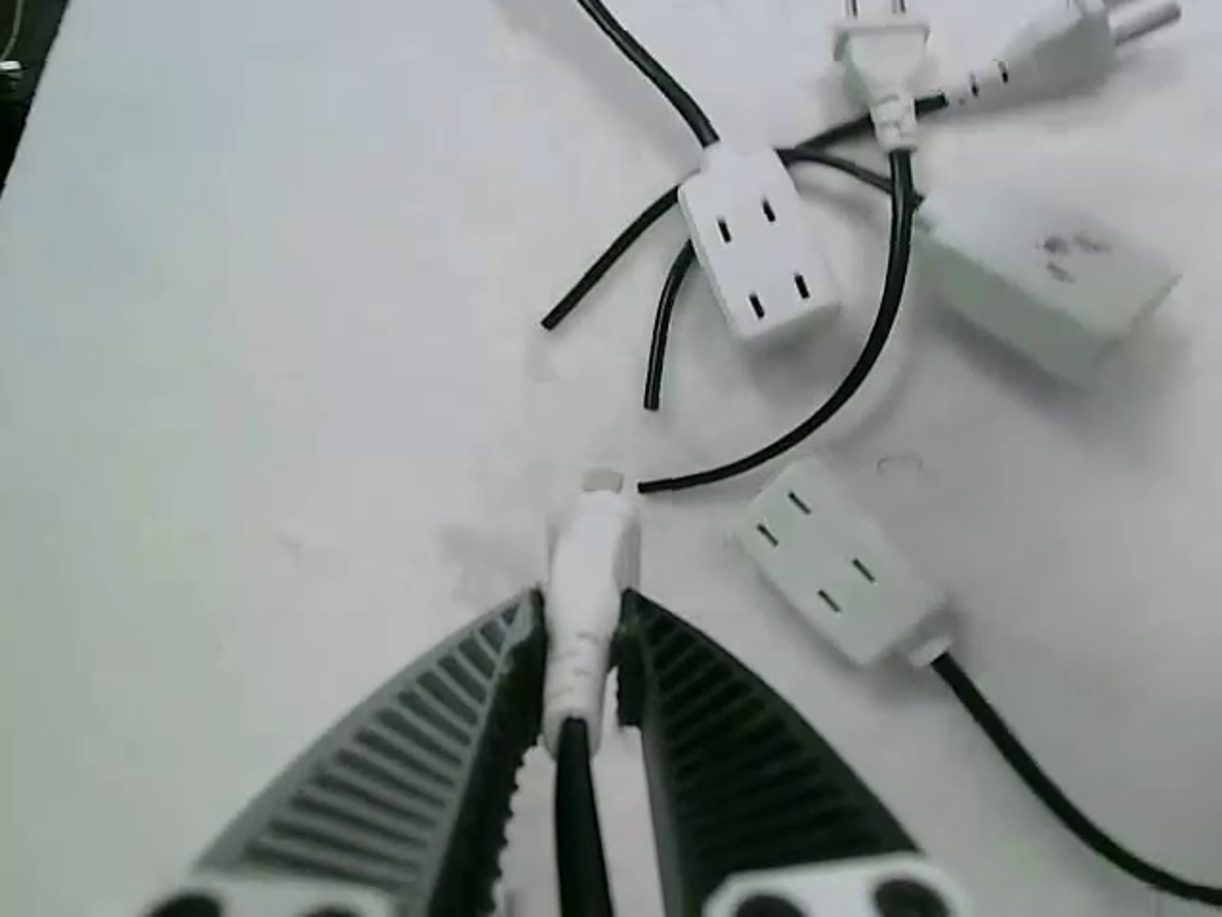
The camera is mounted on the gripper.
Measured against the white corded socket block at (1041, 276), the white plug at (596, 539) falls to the left in the image.
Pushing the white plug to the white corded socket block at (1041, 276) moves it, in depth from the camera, farther
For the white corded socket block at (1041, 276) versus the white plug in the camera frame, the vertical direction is up.
